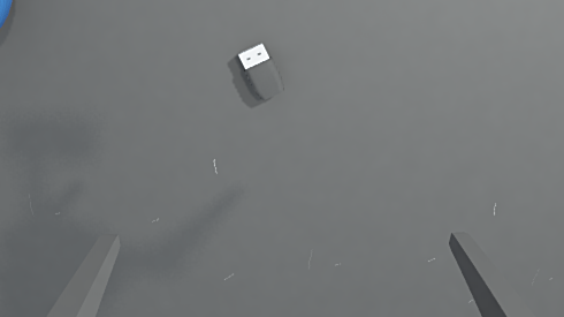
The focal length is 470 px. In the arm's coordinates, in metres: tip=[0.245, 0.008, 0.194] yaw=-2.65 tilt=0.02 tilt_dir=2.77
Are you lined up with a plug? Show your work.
Plug: at (261, 72)
Going straight down, the gripper lands at: (271, 80)
Offset right in the picture ≈ -0.006 m
Offset up in the picture ≈ 0.004 m
Picture right, in the arm's axes = (cos(yaw), sin(yaw)) = (cos(-2.65), sin(-2.65)) = (-0.882, -0.472)
Picture up, in the arm's axes = (-sin(yaw), cos(yaw)) = (0.472, -0.882)
Move = offset right × picture right + offset up × picture up = -0.006 × (-0.882, -0.472) + 0.004 × (0.472, -0.882) = (0.007, -0.001) m
New position = tip + move = (0.245, 0.008) + (0.007, -0.001) = (0.252, 0.007) m
Length of the move = √(0.007² + (-0.001)²) = 0.007 m
Lined up (within 0.02 m)? 0.007 < 0.02, so yes
